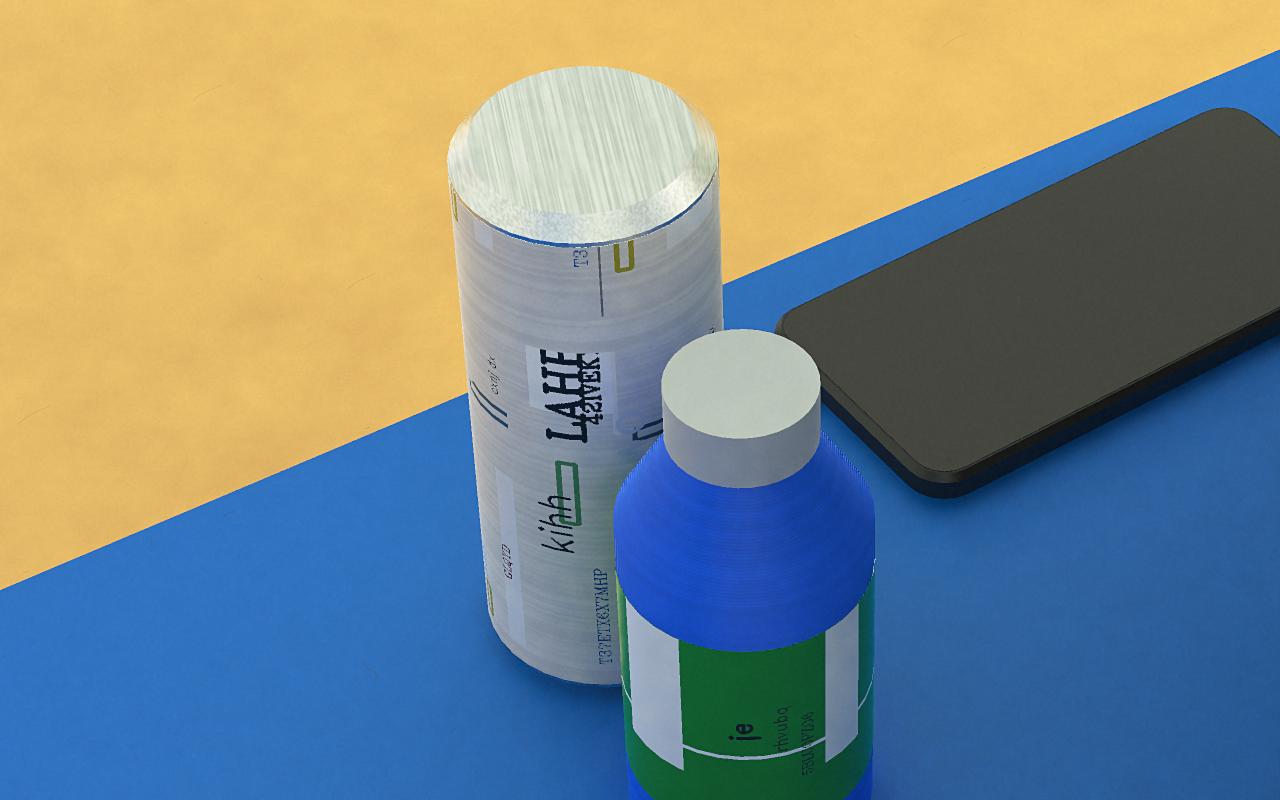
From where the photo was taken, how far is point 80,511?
1.742 meters

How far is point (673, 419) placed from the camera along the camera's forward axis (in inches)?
27.78

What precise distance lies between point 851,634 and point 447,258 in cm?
114.0

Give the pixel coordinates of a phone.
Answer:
(1057, 307)

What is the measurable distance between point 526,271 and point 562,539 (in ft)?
0.239

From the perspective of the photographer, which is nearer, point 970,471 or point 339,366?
point 970,471

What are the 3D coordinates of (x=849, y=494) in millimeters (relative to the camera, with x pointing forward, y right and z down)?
(725, 40, 18)

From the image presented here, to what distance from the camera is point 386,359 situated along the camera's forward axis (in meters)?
1.809

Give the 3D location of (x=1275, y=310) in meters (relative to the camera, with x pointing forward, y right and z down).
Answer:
(0.878, 0.148, -0.021)

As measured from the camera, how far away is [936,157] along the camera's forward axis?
1903 mm

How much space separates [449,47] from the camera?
1.982m

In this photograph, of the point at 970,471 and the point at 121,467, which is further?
the point at 121,467

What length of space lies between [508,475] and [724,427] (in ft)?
0.271

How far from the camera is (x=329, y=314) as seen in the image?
6.017 ft

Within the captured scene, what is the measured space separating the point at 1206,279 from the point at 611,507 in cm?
18.9

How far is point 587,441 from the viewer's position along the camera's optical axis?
0.755m

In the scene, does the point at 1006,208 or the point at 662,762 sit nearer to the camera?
the point at 662,762

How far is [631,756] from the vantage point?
771 millimetres
